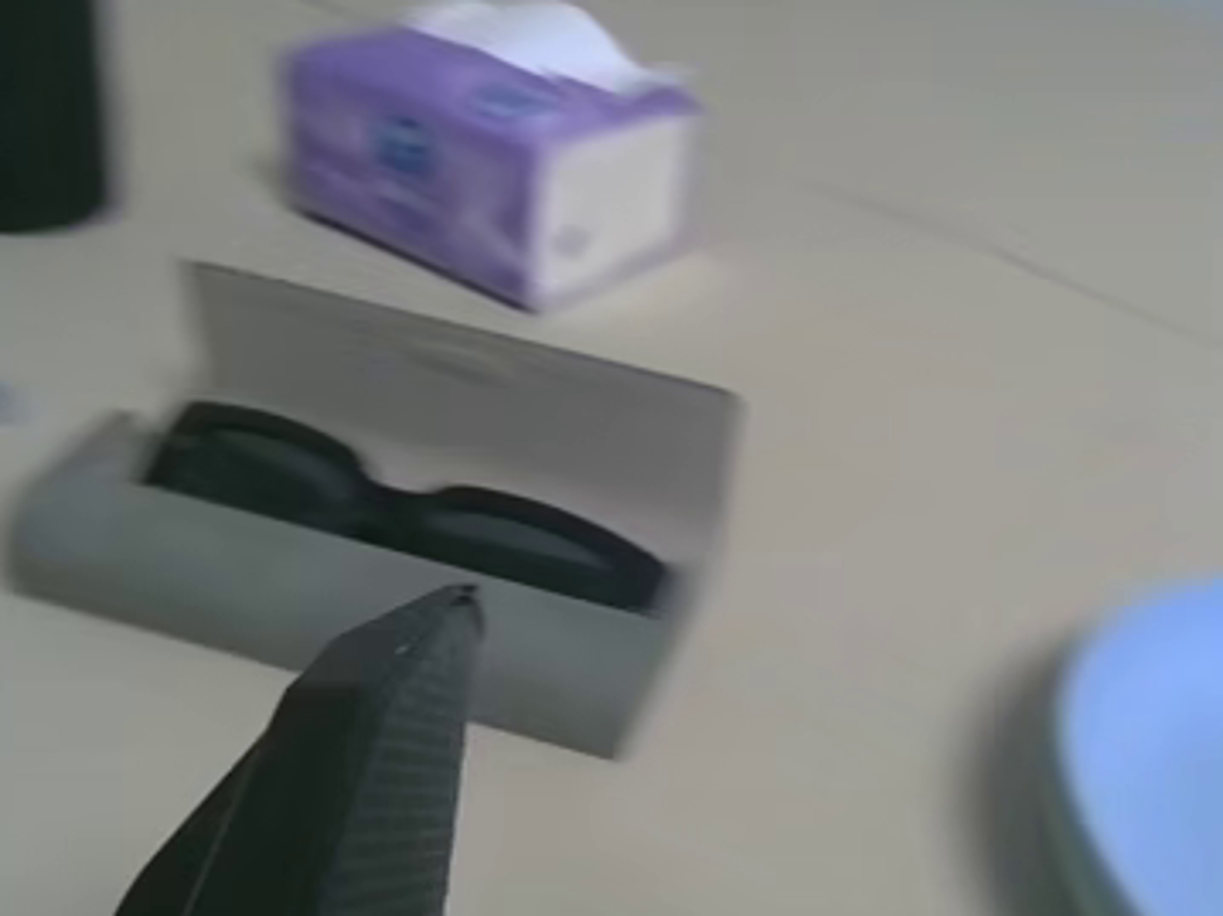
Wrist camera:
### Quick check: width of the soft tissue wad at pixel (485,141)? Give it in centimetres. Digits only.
15.1

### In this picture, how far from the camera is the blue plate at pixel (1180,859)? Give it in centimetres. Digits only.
29.6

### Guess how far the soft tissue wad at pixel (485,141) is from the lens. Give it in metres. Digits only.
0.453

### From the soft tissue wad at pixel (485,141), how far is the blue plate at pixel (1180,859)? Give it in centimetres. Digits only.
31.9

